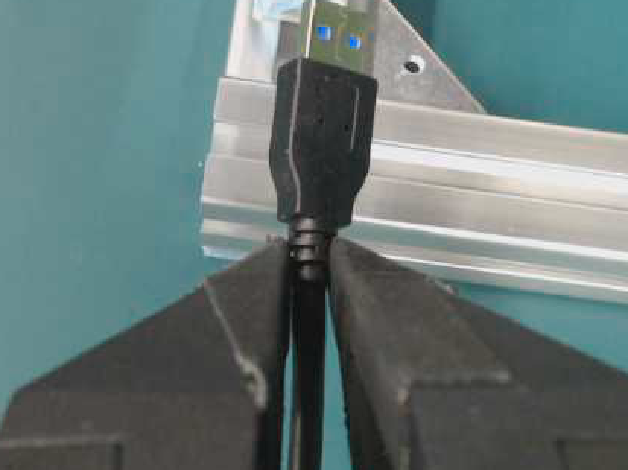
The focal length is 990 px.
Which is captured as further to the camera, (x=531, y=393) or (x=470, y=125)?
(x=470, y=125)

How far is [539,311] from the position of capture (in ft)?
0.78

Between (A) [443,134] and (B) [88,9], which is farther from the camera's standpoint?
(B) [88,9]

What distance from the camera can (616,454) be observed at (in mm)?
82

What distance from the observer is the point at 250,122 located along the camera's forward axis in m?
0.21

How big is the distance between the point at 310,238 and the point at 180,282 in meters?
0.10

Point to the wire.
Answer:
[326, 146]

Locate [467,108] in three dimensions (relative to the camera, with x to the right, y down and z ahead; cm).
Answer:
(3.4, -2.8, 22.4)

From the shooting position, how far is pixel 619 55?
0.26 metres

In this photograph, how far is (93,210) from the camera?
233 millimetres

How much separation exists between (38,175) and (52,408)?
15.5 cm

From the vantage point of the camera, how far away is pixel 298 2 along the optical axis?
217mm

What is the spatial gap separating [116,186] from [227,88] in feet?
0.13

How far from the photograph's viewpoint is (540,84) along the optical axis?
258mm

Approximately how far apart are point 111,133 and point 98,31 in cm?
2.9

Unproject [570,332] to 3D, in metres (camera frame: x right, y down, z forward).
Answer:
(0.060, 0.023, 0.235)

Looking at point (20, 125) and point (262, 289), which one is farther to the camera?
point (20, 125)

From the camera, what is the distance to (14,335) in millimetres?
221
